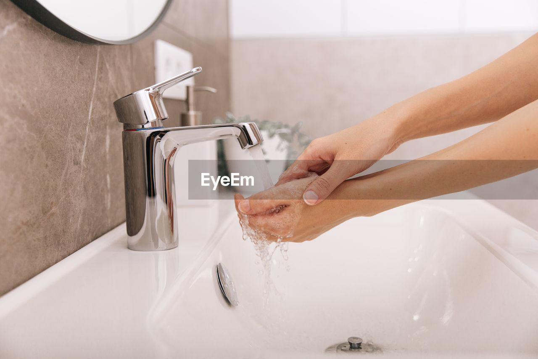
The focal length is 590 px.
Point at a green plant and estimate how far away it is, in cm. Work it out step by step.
Location: (273, 130)
Endpoints: (215, 117), (309, 143)
Span in pixels = √((309 − 215)² + (143 − 117)²) = 98 px
Actual span ≈ 15.6 cm
Distance = focal length × actual span ÷ span in pixels = 590 × 15.6 ÷ 98 = 93.9 cm
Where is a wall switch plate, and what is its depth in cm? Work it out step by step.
Location: (172, 67)
Endpoints: (164, 41), (181, 99)
Span in pixels = √((181 − 164)² + (99 − 41)²) = 60 px
Actual span ≈ 8.5 cm
Distance = focal length × actual span ÷ span in pixels = 590 × 8.5 ÷ 60 = 83.6 cm
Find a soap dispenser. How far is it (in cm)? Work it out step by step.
Location: (194, 153)
Endpoints: (192, 209), (196, 86)
Span in pixels = √((196 − 192)² + (209 − 86)²) = 123 px
Actual span ≈ 16.1 cm
Distance = focal length × actual span ÷ span in pixels = 590 × 16.1 ÷ 123 = 77.2 cm
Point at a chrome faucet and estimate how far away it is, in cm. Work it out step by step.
Location: (159, 163)
Endpoints: (140, 250), (182, 74)
Span in pixels = √((182 − 140)² + (250 − 74)²) = 181 px
Actual span ≈ 17.6 cm
Distance = focal length × actual span ÷ span in pixels = 590 × 17.6 ÷ 181 = 57.4 cm
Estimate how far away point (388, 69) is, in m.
1.272
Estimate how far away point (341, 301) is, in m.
0.662
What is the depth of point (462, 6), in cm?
121.9
